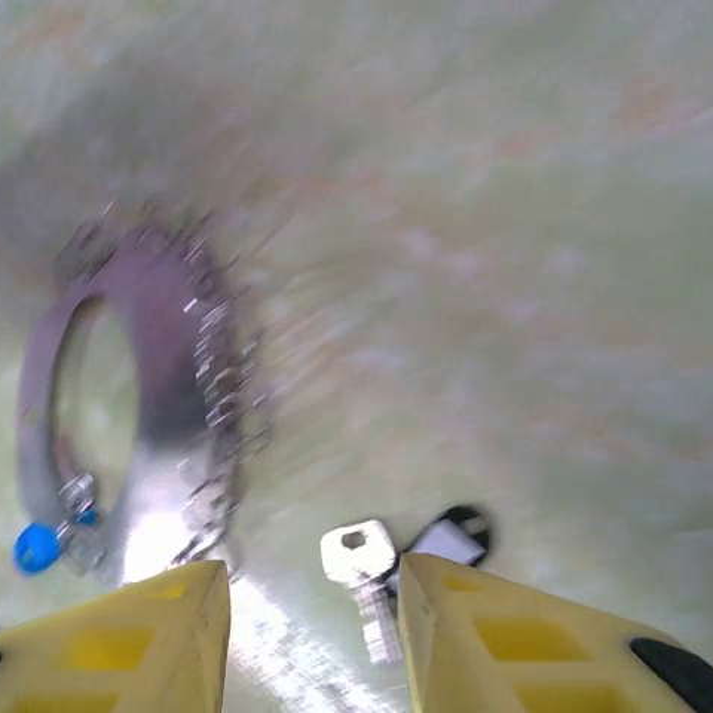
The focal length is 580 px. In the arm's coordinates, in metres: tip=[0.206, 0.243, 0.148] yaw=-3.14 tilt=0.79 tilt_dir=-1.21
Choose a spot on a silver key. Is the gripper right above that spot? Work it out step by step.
Silver key: pixel (360, 556)
Spot straight below the gripper: (435, 553)
Error right in the picture ≈ -0.029 m
Error up in the picture ≈ 0.000 m
Picture right, in the arm's axes = (cos(yaw), sin(yaw)) = (cos(-3.14), sin(-3.14)) = (-1.000, -0.002)
Picture up, in the arm's axes = (-sin(yaw), cos(yaw)) = (0.002, -1.000)
Move = error right × picture right + error up × picture up = -0.029 × (-1.000, -0.002) + 0.000 × (0.002, -1.000) = (0.029, 0.000) m
Target = tip + move = (0.206, 0.243) + (0.029, 0.000) = (0.235, 0.243) m
Distance to move = √(0.029² + 0.000²) = 0.029 m
Lined up (within 0.02 m)? 0.029 ≥ 0.02, so no
